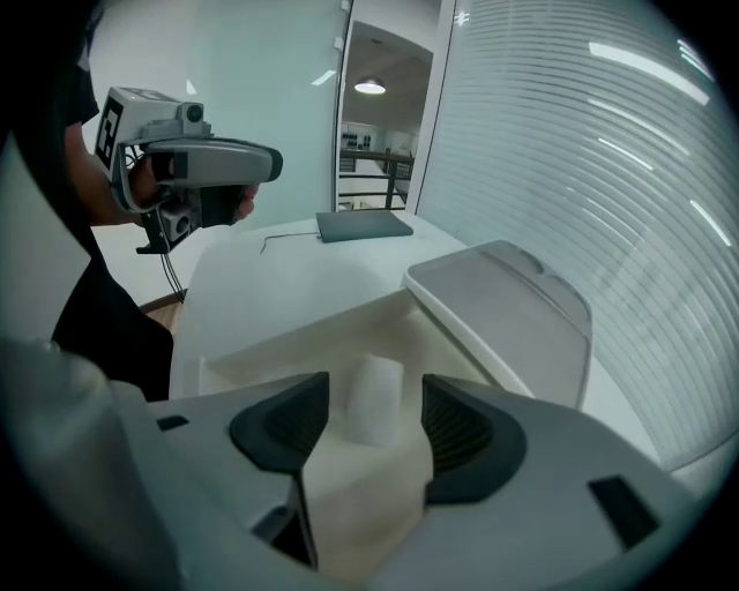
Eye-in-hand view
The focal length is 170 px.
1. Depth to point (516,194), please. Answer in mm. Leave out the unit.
279
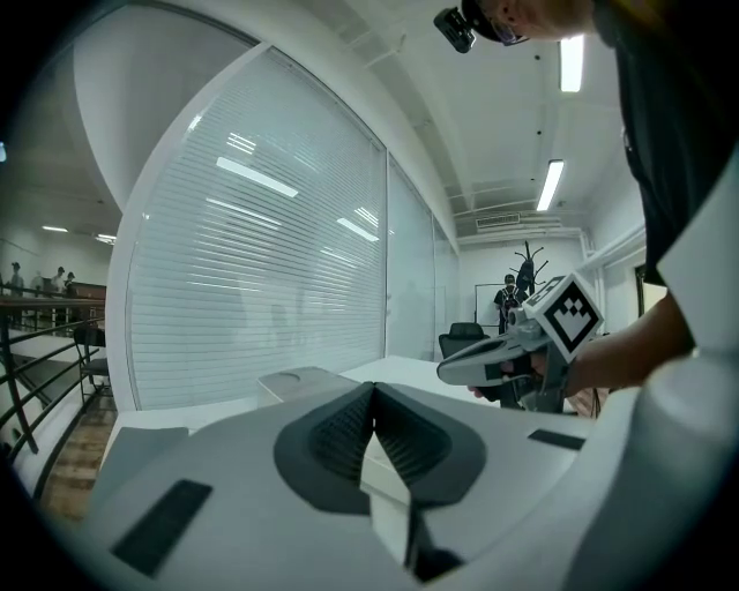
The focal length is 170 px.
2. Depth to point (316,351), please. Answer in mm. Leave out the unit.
639
